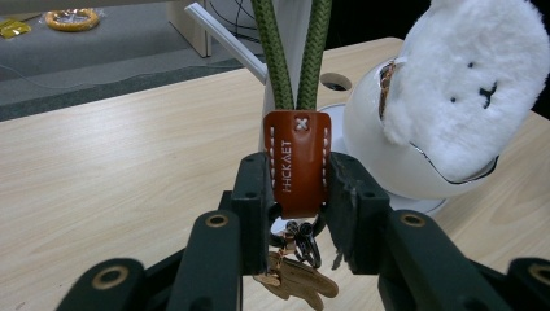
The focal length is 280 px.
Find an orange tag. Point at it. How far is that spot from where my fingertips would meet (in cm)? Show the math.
Where the fingertips would meet: pixel (300, 171), depth ≈ 11.2 cm
Orange tag: pixel (296, 128), depth ≈ 8.9 cm
Forward = object depth - fingertip depth = 8.9 - 11.2 = -2.3 cm
Right of the fingertips ≈ -0.4 cm
Down from the fingertips ≈ -1.5 cm
Distance = sqrt(forward^2 + right^2 + down^2) = sqrt((-2.3)^2 + (-0.4)^2 + (-1.5)^2) = 2.8 cm
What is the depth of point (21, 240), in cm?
20.8
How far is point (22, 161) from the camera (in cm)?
25.6
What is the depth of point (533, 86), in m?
0.214
